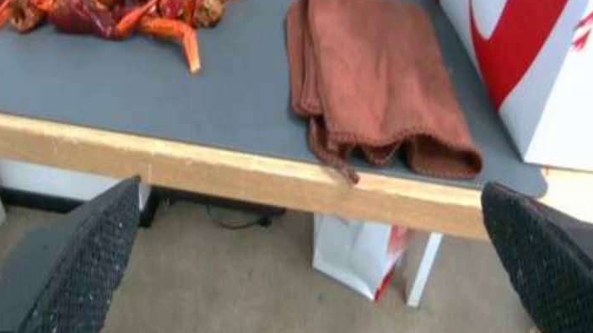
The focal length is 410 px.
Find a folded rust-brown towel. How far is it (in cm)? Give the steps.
Position in the image: (371, 73)
Edge pixels: (289, 83), (450, 78)
Span in the image = sqrt((450 - 289)**2 + (83 - 78)**2) = 161 px
Actual span ~ 13.1 cm
Distance from the camera = focal length * actual span / span in the image = 410 * 13.1 / 161 = 33.4 cm
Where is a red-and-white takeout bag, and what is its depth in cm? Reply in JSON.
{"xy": [576, 10], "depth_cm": 24.5}
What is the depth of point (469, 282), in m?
1.16
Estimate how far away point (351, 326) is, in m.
1.05
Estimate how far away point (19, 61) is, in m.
0.32
